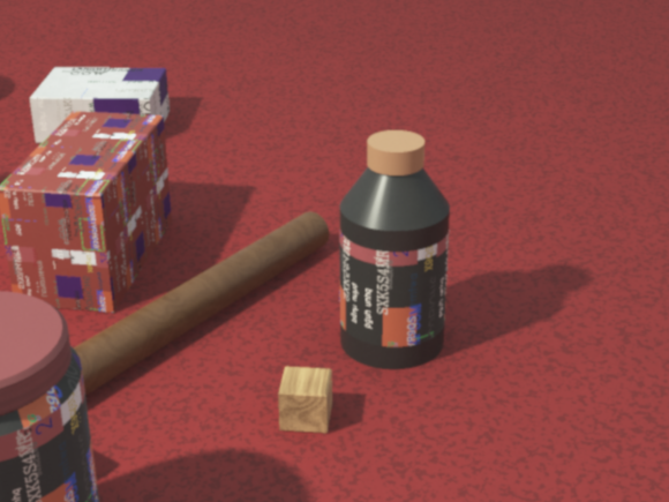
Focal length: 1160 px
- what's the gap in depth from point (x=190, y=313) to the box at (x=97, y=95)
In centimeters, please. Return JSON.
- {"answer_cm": 25.3}
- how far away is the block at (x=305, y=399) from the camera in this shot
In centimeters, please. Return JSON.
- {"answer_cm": 57.9}
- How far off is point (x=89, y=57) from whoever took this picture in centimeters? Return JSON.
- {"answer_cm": 111.9}
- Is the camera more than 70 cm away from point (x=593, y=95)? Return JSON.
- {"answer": true}
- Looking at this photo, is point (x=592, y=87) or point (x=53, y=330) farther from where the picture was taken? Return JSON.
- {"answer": "point (x=592, y=87)"}
